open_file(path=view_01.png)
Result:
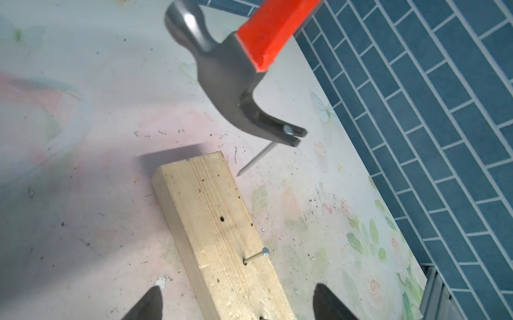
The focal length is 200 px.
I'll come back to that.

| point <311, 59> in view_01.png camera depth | 25.7 inches. |
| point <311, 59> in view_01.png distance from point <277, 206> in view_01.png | 19.8 inches. |
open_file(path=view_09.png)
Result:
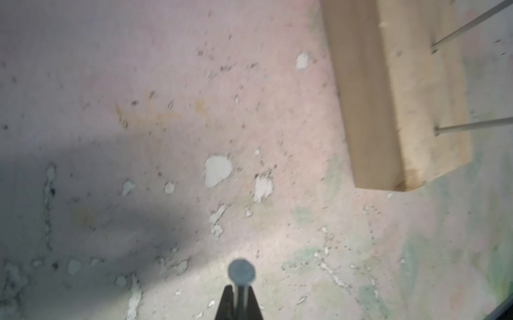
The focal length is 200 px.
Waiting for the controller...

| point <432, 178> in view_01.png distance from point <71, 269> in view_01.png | 26.6 inches. |
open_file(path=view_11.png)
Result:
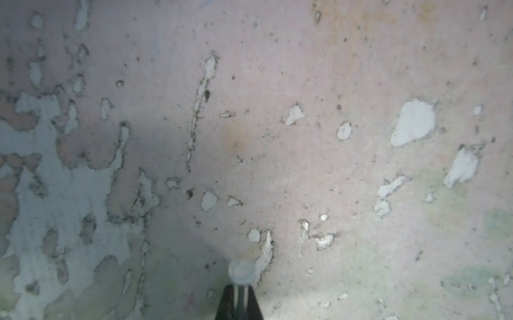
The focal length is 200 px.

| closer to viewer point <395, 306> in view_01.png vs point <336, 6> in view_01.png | Point <395, 306> in view_01.png. |
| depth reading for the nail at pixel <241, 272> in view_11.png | 3.5 inches. |
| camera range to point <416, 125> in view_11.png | 3.8 inches. |
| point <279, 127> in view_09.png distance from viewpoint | 5.9 inches. |
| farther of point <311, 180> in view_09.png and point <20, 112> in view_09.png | Point <311, 180> in view_09.png. |
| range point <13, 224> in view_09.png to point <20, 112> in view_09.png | 2.0 inches. |
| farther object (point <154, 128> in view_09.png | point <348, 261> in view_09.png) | Point <348, 261> in view_09.png. |
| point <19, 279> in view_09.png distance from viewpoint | 3.5 inches. |
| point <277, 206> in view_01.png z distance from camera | 12.5 inches. |
